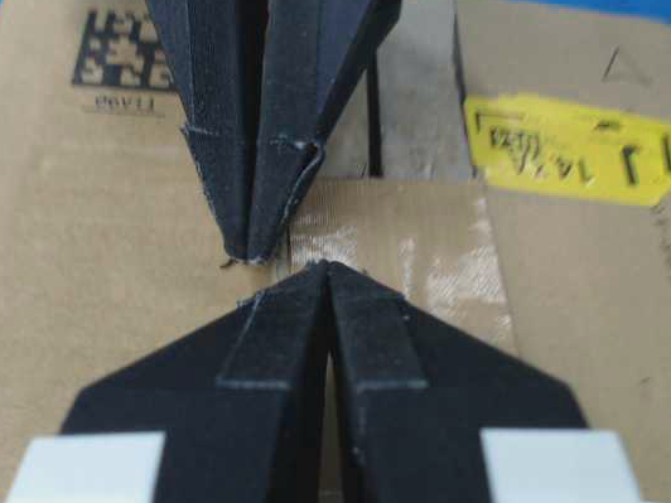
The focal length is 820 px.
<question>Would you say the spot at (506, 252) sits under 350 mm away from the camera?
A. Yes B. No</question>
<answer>A</answer>
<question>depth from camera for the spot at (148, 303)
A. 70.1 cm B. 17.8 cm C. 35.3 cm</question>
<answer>B</answer>
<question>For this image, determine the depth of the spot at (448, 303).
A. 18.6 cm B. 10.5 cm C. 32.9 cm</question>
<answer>A</answer>
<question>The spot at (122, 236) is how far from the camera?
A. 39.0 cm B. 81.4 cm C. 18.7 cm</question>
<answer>C</answer>
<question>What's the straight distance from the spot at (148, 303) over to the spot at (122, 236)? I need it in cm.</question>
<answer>1.9 cm</answer>
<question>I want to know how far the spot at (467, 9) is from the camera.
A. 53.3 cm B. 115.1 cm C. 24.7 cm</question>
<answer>C</answer>
